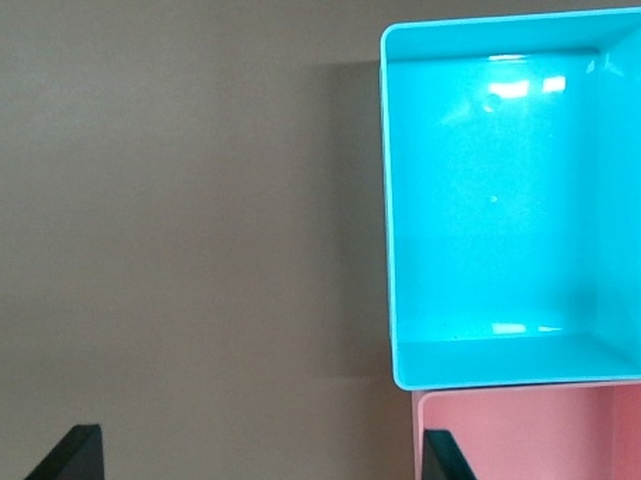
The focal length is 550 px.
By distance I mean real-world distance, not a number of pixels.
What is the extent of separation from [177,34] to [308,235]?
246 mm

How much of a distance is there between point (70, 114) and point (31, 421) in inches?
13.85

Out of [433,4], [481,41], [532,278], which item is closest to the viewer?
[481,41]

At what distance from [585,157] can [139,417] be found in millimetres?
559

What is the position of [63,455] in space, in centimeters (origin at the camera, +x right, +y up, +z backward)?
(-6.2, -5.2, -12.8)

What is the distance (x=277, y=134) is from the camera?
56.4 cm

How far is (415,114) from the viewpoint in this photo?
0.562 m

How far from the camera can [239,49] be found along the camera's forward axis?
0.552 meters

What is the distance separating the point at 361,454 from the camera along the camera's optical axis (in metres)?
0.613

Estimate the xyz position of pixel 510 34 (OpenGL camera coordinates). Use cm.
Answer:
(17.1, 18.5, -49.3)

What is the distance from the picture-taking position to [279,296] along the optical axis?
1.930ft

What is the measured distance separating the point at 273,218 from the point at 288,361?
0.522 ft

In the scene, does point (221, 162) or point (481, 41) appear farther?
point (221, 162)

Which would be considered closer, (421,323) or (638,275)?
(638,275)

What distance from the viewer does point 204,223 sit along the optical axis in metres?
0.577

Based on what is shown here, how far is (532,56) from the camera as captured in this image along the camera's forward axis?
555 millimetres

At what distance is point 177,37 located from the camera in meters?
0.550

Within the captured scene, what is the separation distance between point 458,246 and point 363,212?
0.108m

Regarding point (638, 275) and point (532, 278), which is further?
point (532, 278)

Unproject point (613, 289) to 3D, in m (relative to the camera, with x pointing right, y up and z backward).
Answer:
(0.296, -0.051, -0.557)

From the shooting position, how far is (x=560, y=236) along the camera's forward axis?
58.0 cm

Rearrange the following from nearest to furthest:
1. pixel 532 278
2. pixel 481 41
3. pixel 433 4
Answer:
pixel 481 41 < pixel 433 4 < pixel 532 278

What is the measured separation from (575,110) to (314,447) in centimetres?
45.7
